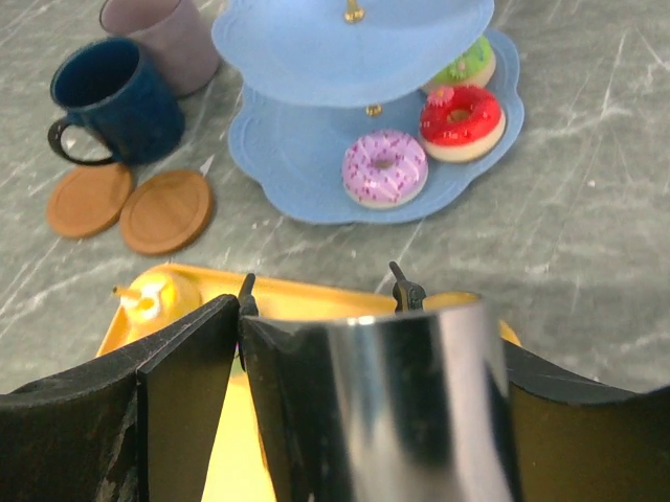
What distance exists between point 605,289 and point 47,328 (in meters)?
0.443

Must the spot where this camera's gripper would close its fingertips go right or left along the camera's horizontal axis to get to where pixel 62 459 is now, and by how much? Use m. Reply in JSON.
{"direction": "left", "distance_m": 0.035}

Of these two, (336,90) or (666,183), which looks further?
(666,183)

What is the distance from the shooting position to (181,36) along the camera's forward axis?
0.436 m

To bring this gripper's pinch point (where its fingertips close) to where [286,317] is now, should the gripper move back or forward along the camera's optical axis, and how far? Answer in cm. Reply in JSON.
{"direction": "forward", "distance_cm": 19.4}

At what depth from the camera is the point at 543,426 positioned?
0.060m

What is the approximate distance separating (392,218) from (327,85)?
0.109 meters

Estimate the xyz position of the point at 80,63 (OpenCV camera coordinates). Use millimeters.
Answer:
(-237, -175, 426)

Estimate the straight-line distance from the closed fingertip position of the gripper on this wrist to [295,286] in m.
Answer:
0.196

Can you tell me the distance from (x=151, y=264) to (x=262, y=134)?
0.154m

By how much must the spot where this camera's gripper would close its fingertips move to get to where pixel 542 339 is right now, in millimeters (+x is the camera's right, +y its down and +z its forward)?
(140, 41, 150)

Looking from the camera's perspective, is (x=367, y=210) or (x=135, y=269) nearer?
(x=367, y=210)

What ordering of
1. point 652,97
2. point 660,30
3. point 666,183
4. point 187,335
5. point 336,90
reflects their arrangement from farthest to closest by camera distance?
point 660,30
point 652,97
point 666,183
point 336,90
point 187,335

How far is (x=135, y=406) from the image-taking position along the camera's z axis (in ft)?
0.265

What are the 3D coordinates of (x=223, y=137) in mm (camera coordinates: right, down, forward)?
(-110, -112, 452)

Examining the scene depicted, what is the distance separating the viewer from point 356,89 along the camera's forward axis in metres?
0.289

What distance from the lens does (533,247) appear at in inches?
12.96

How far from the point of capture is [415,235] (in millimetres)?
356

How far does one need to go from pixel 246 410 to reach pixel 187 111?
0.318 metres

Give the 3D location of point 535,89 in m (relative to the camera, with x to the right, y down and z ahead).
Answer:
(0.178, -0.143, 0.394)

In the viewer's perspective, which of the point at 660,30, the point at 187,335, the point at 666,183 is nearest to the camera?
the point at 187,335

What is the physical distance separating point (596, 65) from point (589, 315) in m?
0.235

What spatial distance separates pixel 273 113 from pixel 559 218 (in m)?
0.272

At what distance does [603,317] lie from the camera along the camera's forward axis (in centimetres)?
29.7

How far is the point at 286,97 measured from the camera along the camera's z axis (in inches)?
11.33

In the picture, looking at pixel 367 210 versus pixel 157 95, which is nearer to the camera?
pixel 367 210

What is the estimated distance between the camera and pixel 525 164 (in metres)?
0.362
